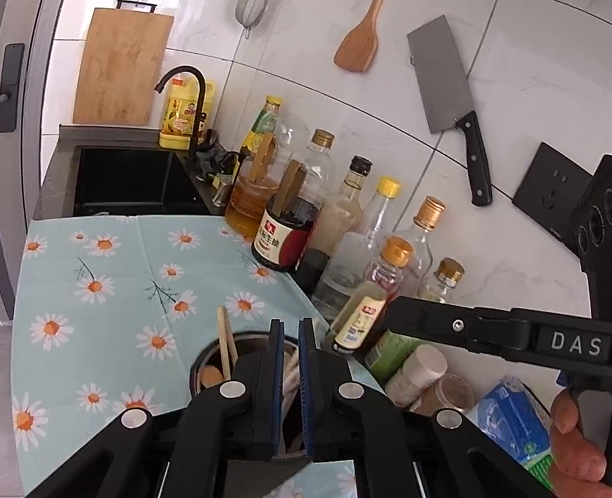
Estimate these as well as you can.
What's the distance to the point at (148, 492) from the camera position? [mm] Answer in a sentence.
The distance between the lens and the point at (148, 492) is 50 mm.

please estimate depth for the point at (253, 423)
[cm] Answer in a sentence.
Seen from the camera, the point at (253, 423) lies at a depth of 7.1 cm.

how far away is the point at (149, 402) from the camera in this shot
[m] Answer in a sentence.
The point at (149, 402) appears at a camera distance of 0.286 m.

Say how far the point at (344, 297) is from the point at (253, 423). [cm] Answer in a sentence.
Between the point at (344, 297) and the point at (253, 423), the distance is 43.0 cm.

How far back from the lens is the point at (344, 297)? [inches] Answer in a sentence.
The camera is separated from the point at (344, 297) by 19.4 in.

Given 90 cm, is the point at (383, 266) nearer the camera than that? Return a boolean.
True

